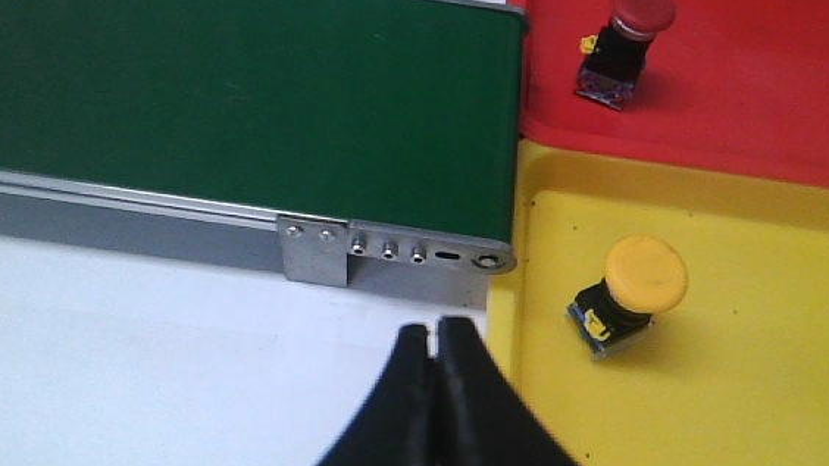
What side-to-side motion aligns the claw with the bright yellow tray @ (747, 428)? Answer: Right: 15.6 cm
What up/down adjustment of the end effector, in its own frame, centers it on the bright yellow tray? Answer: Down: 17.6 cm
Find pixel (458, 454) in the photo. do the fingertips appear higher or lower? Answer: Higher
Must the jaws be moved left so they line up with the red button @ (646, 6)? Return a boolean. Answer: False
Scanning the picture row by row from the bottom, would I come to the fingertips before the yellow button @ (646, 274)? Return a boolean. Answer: True
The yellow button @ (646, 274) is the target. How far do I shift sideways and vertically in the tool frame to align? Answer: Right: 9.3 cm, then down: 8.4 cm
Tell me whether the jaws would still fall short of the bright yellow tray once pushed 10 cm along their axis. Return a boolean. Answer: True
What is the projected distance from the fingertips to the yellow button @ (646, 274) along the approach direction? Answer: 19.5 cm
